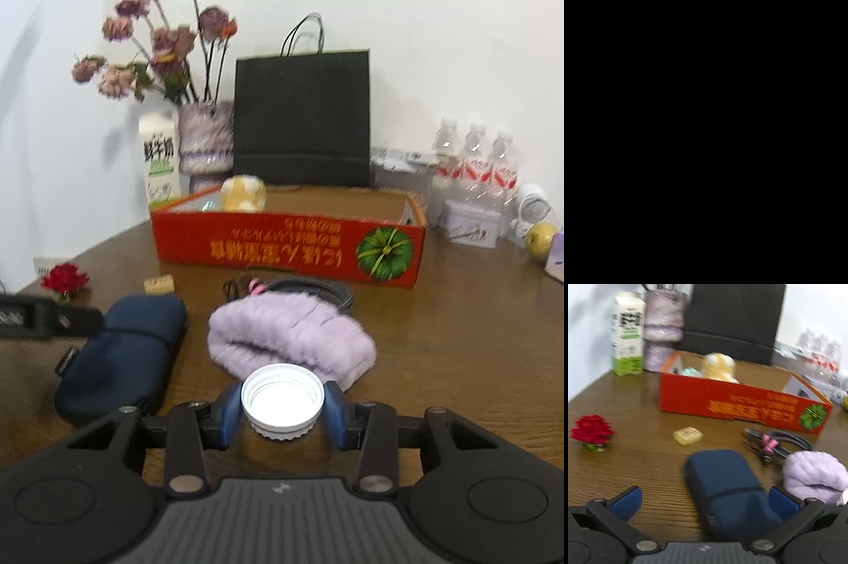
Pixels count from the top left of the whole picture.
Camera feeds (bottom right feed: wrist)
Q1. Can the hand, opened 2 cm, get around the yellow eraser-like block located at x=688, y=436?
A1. no

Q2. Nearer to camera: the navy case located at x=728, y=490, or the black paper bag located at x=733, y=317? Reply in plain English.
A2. Of the navy case located at x=728, y=490 and the black paper bag located at x=733, y=317, the shallower in depth is the navy case.

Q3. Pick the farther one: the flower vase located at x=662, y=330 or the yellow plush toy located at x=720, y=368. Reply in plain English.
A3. Given the flower vase located at x=662, y=330 and the yellow plush toy located at x=720, y=368, the farther one from the lens is the flower vase.

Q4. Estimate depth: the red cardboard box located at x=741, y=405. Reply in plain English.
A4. The red cardboard box located at x=741, y=405 appears at a camera distance of 12.8 in.

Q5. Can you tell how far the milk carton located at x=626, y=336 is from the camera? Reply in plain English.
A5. The distance between the lens and the milk carton located at x=626, y=336 is 16.8 in.

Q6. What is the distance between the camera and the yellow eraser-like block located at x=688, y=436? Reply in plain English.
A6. The estimated depth of the yellow eraser-like block located at x=688, y=436 from the camera is 10.7 in.

